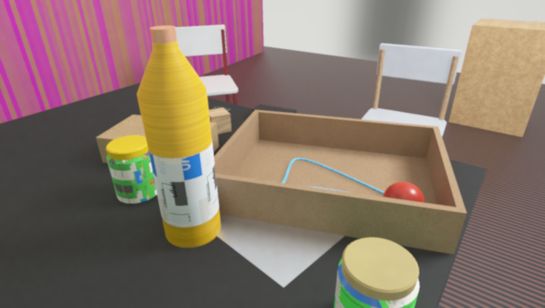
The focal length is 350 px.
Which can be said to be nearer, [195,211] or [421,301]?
[421,301]

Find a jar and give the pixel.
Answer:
(131,169)

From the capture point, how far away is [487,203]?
2.07 m

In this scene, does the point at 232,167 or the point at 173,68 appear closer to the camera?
the point at 173,68

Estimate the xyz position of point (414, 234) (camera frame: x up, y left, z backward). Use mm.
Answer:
(-118, -208, -517)

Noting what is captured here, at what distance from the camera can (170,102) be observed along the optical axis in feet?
1.39

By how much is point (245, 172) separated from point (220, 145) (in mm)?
150

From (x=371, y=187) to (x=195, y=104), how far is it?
0.38 m

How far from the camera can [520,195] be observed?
7.023ft

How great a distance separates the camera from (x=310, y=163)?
2.454ft

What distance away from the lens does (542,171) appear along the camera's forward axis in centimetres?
237.7

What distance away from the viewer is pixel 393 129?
749 millimetres

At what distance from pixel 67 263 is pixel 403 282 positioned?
45.7cm

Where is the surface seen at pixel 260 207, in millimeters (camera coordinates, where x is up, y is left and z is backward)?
(-87, 19, -572)

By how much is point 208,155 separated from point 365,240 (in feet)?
0.77

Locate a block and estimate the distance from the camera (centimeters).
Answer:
(221,120), 87.6 centimeters

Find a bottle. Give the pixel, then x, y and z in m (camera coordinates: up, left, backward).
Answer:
(179, 142), at (0.014, 0.119, -0.451)

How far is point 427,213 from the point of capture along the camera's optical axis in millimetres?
495

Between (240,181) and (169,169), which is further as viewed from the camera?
(240,181)

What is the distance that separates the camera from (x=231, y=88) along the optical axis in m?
2.59
